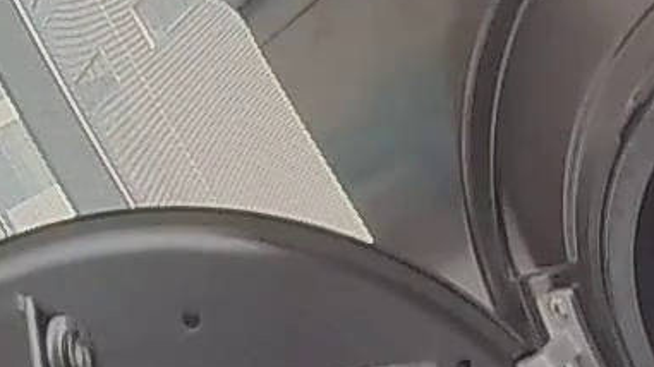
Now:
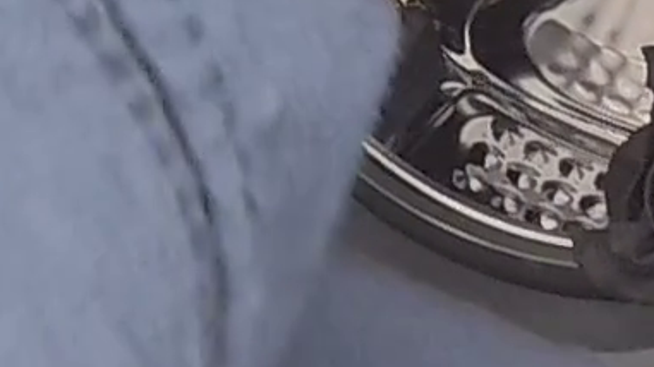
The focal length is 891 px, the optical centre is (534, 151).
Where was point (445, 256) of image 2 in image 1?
out of view
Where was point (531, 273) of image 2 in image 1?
out of view
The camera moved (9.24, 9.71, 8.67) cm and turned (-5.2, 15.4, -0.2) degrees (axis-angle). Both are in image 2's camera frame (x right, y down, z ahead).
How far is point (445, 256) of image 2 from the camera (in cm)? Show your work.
Same point in image 1: out of view, so can't triangulate
Depth by eye ≈ 39.2 cm
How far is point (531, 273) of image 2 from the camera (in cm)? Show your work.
Same point in image 1: out of view, so can't triangulate
Depth by eye ≈ 38.0 cm
